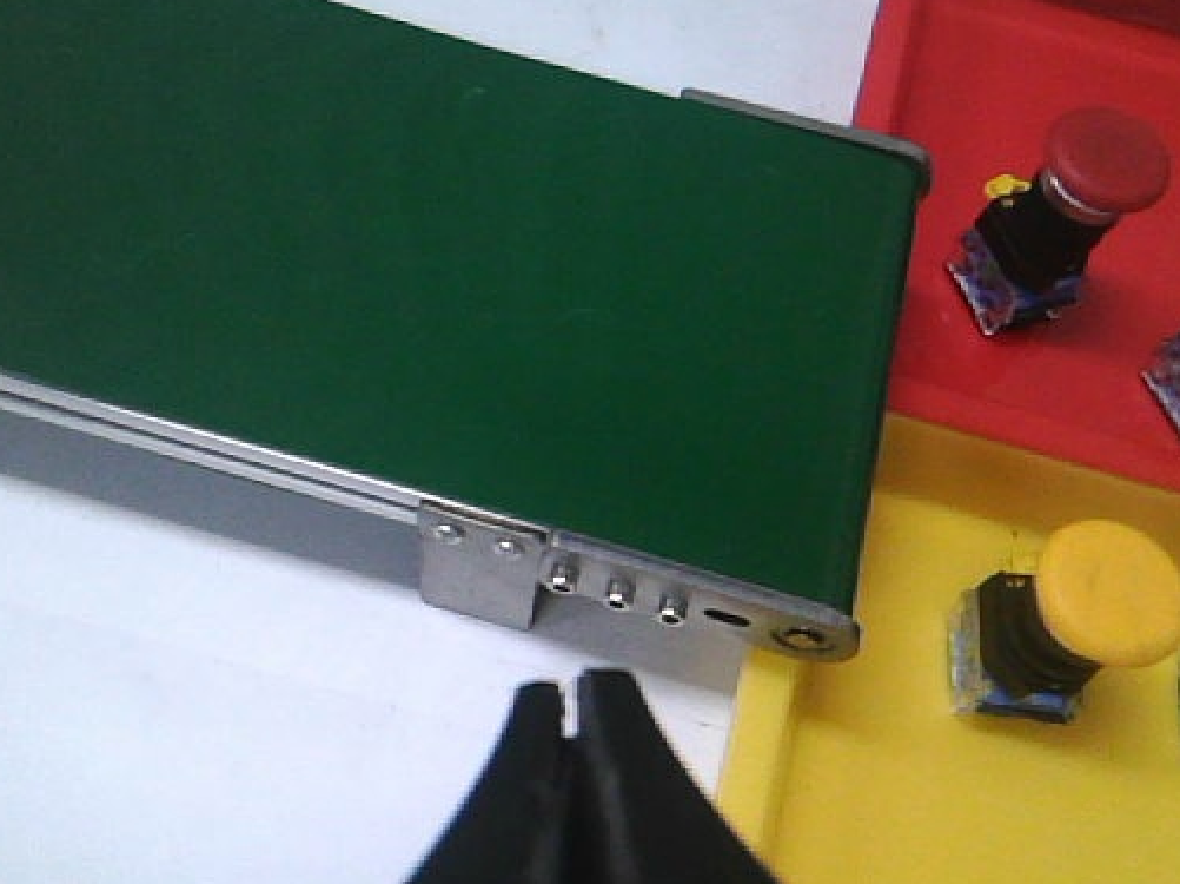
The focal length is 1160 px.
<question>If y coordinates were measured upward from the bottom edge of the photo, which of the red button at (x=1108, y=159) or the yellow button at (x=1108, y=590) would have the larger y?</question>
<answer>The red button</answer>
<question>With y pointing up, when moving the mouse from the yellow button at (x=1108, y=590) to the red button at (x=1108, y=159), is the vertical offset negative or positive?</question>
<answer>Positive</answer>
<question>If someone blew on the yellow button at (x=1108, y=590) from the side facing away from the middle of the photo, which way would it drift in the image, right or left?</question>
<answer>Left</answer>
<question>Before grasping, the arm should get the yellow button at (x=1108, y=590) into the image centre. Should the camera yaw left or right?</question>
<answer>Right</answer>
<question>Suppose a robot must pull the red button at (x=1108, y=159), not push it, so it ends up further off-centre in the image. Which side of the red button at (x=1108, y=159) should the gripper hold, left or right?</question>
<answer>Right</answer>
